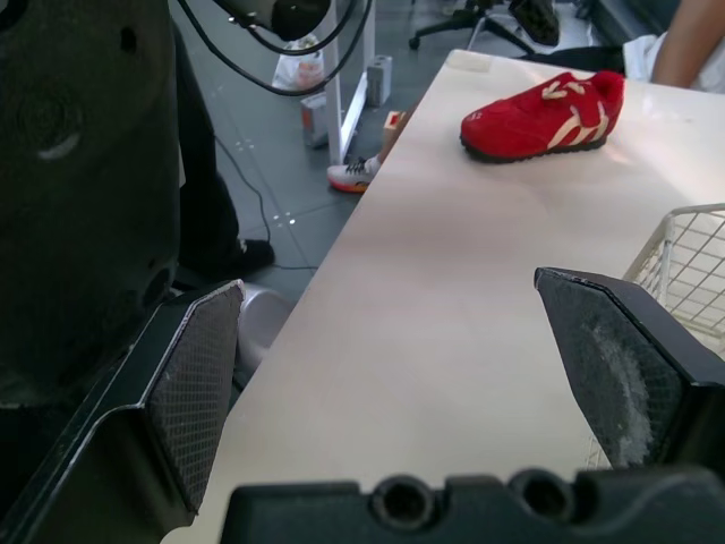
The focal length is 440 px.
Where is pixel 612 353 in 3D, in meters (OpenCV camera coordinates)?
(0.042, 0.013, 0.073)

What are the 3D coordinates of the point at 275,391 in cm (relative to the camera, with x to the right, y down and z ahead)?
(-5.8, 7.9, 29.1)

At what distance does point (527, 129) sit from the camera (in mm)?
418

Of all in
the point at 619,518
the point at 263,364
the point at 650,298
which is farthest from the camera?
the point at 263,364

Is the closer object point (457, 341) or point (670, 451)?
point (670, 451)

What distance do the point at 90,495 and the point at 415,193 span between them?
0.384 m

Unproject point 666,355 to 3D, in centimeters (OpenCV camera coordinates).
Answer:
(4.4, 1.2, 6.2)

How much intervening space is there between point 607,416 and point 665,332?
18 millimetres

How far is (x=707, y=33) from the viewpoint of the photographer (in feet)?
2.736

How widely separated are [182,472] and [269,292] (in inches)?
15.86

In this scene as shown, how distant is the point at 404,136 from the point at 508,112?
108 mm

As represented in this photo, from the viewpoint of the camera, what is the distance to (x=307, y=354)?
1.013ft

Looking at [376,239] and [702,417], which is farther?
[376,239]

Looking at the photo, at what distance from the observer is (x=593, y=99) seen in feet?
1.344

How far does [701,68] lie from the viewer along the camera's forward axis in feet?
2.811

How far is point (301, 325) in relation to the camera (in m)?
0.324

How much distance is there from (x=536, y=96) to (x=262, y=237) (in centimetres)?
104.2

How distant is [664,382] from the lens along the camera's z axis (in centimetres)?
6.2

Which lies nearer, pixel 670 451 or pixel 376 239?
pixel 670 451

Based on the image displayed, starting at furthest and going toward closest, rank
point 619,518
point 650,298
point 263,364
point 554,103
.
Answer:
point 554,103
point 263,364
point 650,298
point 619,518

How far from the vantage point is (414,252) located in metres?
0.368

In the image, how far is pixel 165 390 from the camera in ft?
0.209
